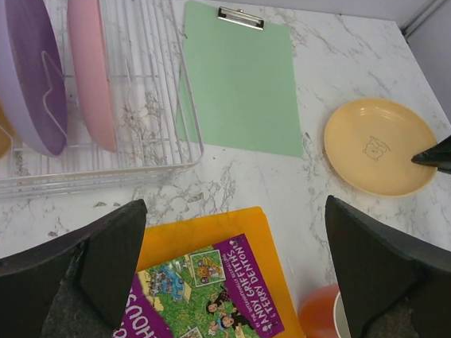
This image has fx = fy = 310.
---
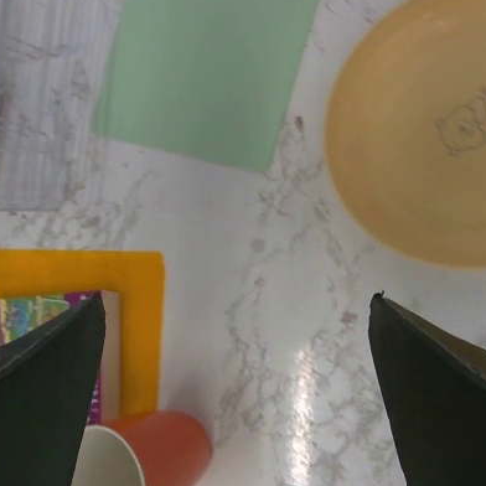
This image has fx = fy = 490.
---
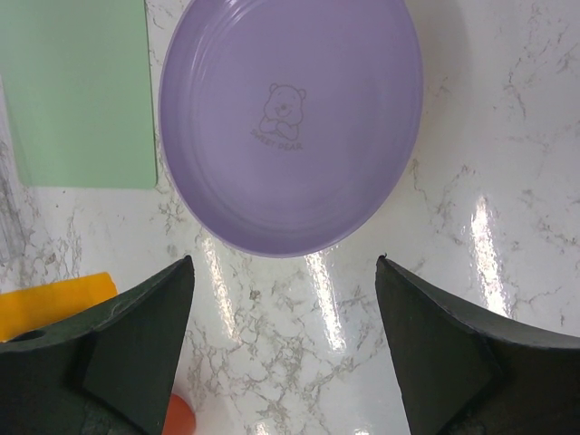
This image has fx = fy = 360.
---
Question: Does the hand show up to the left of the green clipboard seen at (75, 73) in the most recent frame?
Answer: No.

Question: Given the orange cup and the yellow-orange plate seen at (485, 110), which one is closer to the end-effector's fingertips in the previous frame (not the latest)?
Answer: The orange cup.

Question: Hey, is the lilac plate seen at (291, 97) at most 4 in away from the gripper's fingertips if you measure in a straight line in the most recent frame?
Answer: No.

